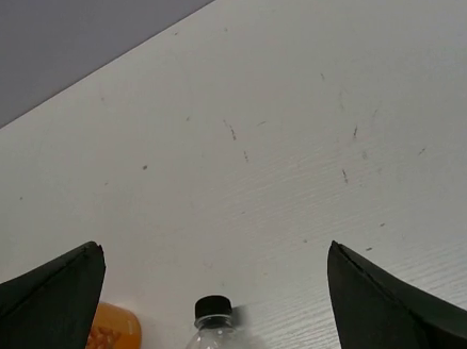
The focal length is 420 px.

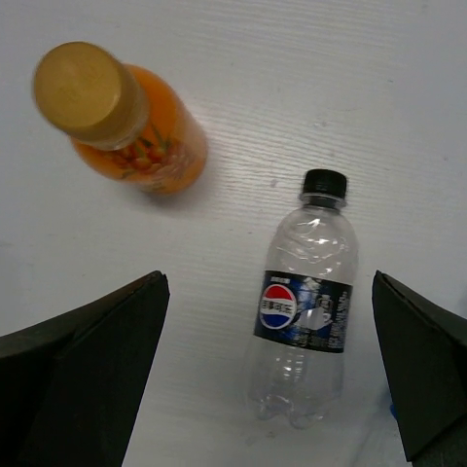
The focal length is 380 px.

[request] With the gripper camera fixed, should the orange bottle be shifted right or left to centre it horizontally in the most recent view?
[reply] right
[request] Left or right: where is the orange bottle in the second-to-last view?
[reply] left
